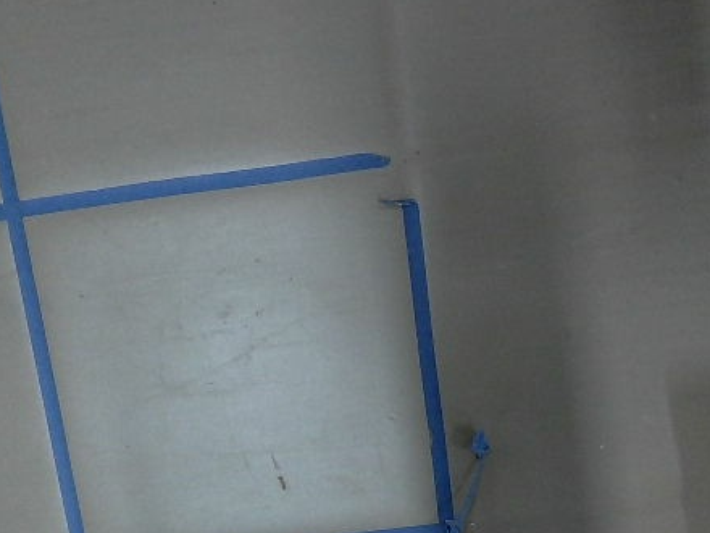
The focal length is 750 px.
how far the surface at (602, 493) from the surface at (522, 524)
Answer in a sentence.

A string stretched from the surface at (602, 493) to the surface at (522, 524) would measure 0.055 m.

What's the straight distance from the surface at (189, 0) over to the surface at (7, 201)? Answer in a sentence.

The segment joining the surface at (189, 0) and the surface at (7, 201) has a length of 0.163 m.

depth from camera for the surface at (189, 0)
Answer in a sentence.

Relative to the camera, the surface at (189, 0) sits at a depth of 0.441 m.

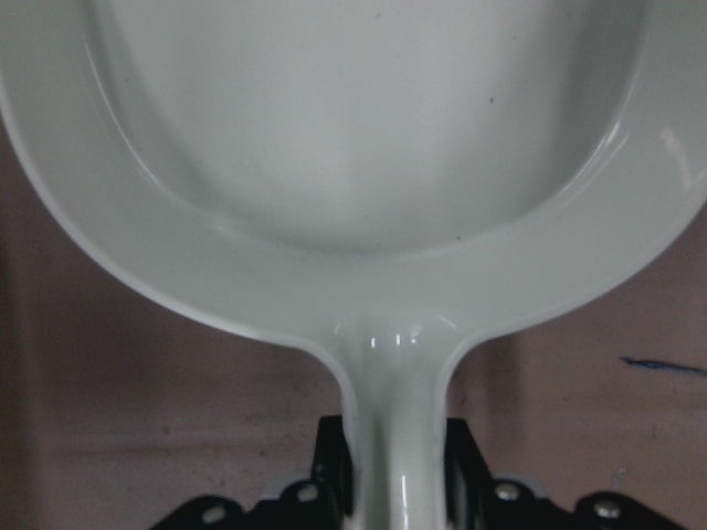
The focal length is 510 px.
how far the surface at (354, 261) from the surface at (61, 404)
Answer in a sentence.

A string stretched from the surface at (354, 261) to the surface at (61, 404) would measure 0.191 m.

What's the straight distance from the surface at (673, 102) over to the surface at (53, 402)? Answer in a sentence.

The segment joining the surface at (673, 102) and the surface at (53, 402) has a length of 0.321 m.

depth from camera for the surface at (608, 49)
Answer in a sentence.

Relative to the camera, the surface at (608, 49) sits at a depth of 0.191 m.

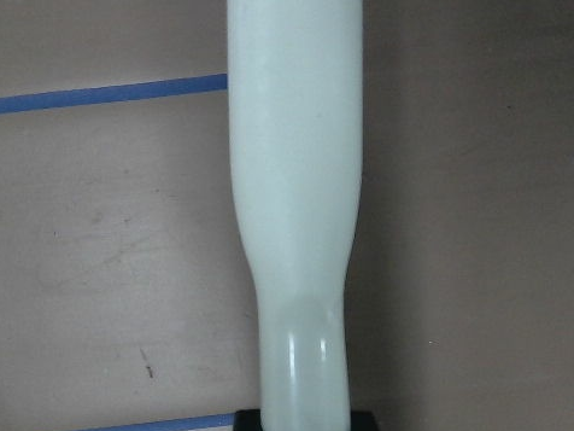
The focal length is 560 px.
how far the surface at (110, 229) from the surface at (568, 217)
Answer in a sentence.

A string stretched from the surface at (110, 229) to the surface at (568, 217) would measure 0.316 m.

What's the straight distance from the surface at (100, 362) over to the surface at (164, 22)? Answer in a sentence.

The segment joining the surface at (100, 362) and the surface at (164, 22) has a length of 0.236 m.

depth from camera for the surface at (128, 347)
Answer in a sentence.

Relative to the camera, the surface at (128, 347) sits at a depth of 0.392 m.

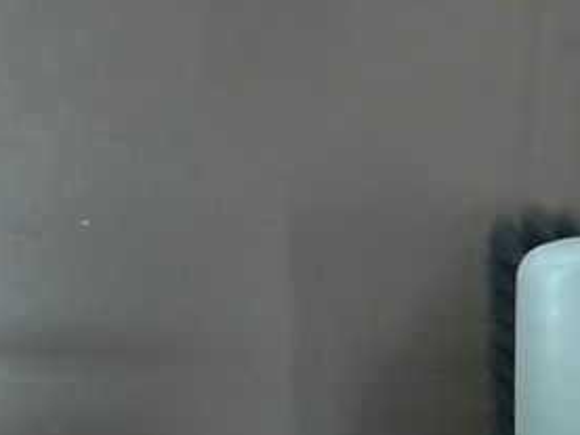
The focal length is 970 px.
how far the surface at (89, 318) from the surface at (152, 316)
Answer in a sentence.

A string stretched from the surface at (89, 318) to the surface at (152, 316) would measure 0.018 m.

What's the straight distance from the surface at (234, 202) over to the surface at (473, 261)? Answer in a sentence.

The segment joining the surface at (234, 202) and the surface at (473, 261) has a length of 0.073 m.

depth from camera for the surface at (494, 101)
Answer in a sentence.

Relative to the camera, the surface at (494, 101) sits at a depth of 0.291 m.

